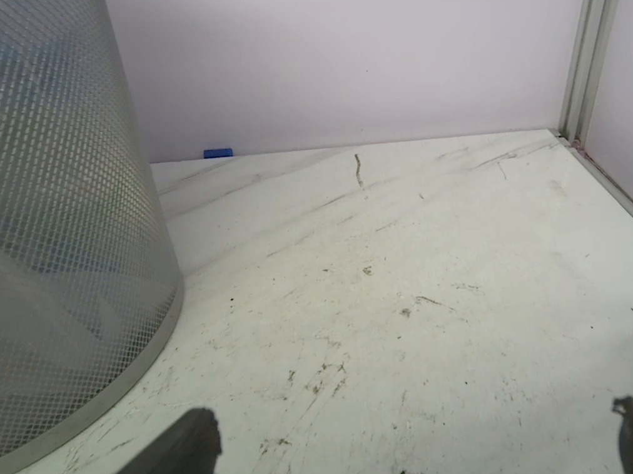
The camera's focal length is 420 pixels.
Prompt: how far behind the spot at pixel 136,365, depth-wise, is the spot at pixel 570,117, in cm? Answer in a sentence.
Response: Depth-wise, the spot at pixel 570,117 exceeds the spot at pixel 136,365 by 20.8 centimeters.

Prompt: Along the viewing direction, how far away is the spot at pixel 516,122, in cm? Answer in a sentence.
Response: The camera sees the spot at pixel 516,122 at a depth of 56.5 centimeters.

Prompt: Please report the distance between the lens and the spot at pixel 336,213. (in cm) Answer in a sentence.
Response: Measured from the camera, the spot at pixel 336,213 is 45.1 centimeters away.

